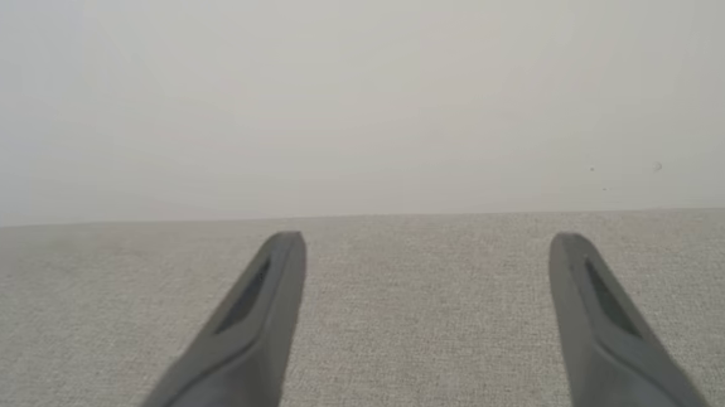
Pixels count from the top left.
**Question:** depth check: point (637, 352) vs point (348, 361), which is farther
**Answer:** point (348, 361)

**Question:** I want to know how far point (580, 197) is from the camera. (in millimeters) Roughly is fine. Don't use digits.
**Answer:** six hundred thirty-one millimetres

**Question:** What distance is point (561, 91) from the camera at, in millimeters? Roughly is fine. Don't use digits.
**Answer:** five hundred eighty-seven millimetres

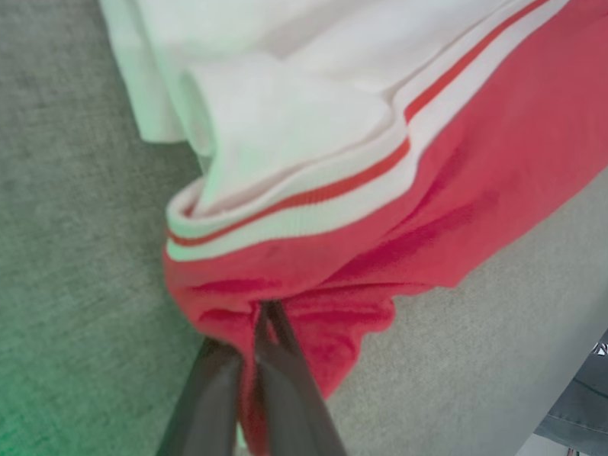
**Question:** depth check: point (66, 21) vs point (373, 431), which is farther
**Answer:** point (373, 431)

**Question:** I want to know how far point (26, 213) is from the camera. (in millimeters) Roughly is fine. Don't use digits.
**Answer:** fifty-eight millimetres

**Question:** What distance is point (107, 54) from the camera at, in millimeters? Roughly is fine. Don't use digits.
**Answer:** sixty-six millimetres

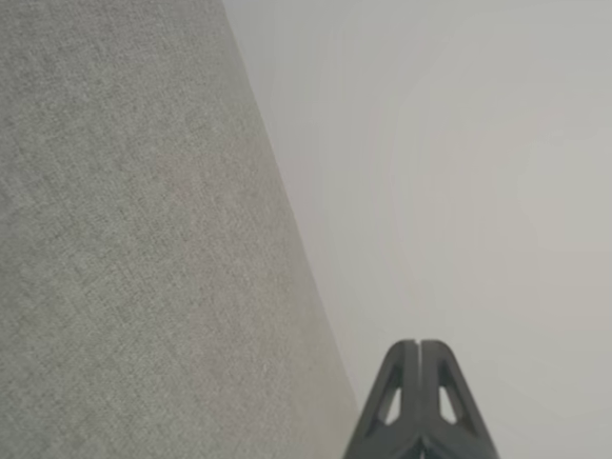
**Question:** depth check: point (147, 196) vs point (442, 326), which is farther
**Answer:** point (442, 326)

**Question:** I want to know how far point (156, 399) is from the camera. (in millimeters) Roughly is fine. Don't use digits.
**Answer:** two hundred twenty-four millimetres

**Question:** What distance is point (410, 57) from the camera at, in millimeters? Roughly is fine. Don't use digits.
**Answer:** five hundred forty-three millimetres

